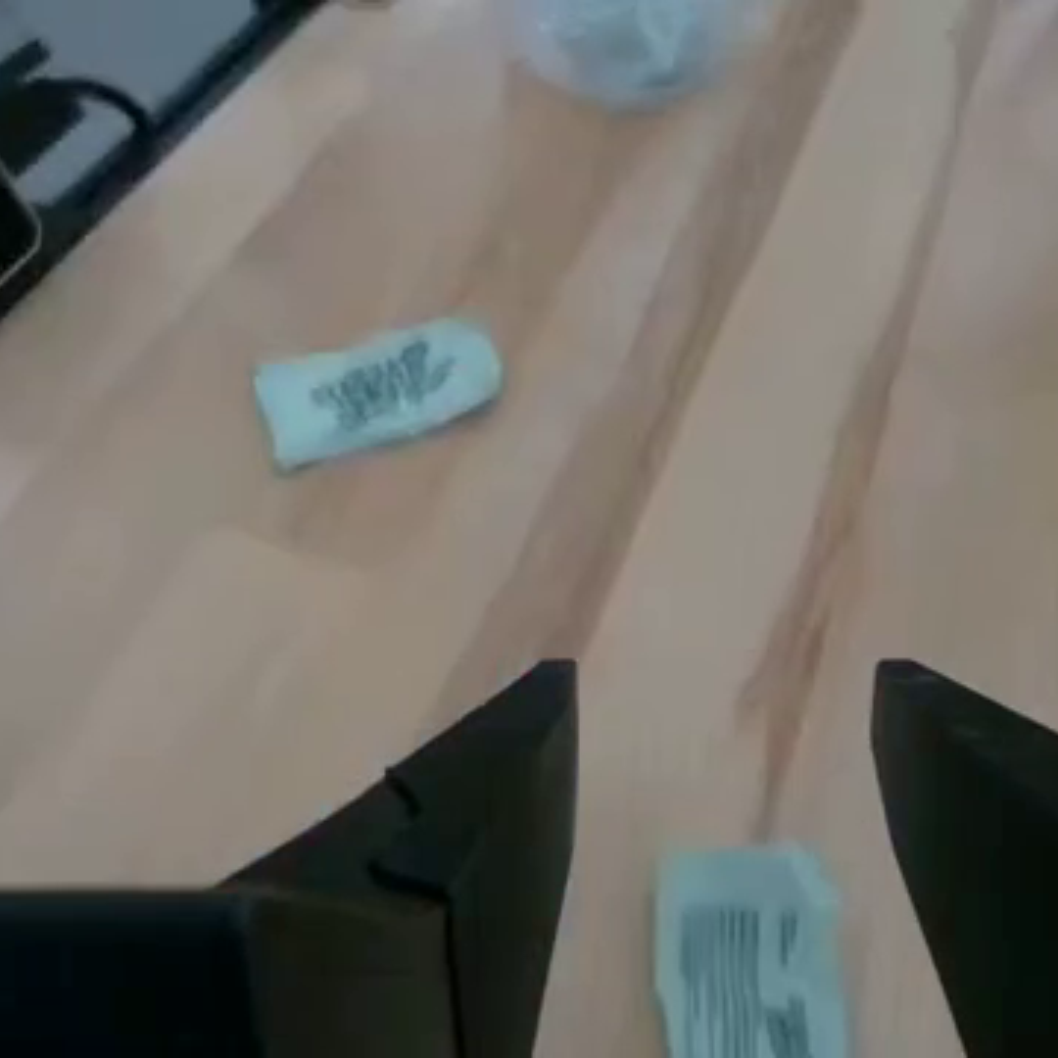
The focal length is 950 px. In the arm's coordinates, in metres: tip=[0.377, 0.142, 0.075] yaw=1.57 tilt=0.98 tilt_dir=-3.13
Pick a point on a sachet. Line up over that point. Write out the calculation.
Sachet: pixel (736, 947)
Spot straight below the gripper: (695, 883)
Offset right in the image ≈ 0.006 m
Offset up in the image ≈ -0.010 m
Image right, in the arm's axes = (cos(yaw), sin(yaw)) = (cos(1.57), sin(1.57)) = (0.001, 1.000)
Image up, in the arm's axes = (-sin(yaw), cos(yaw)) = (-1.000, 0.001)
Move = offset right * image right + offset up * image up = 0.006 * (0.001, 1.000) + (-0.010) * (-1.000, 0.001) = (0.010, 0.006) m
New position = tip + move = (0.377, 0.142) + (0.010, 0.006) = (0.387, 0.148) m
Distance to move = sqrt(0.010^2 + 0.006^2) = 0.012 m
Lined up before the move (within 0.02 m)? 0.012 < 0.02, so yes
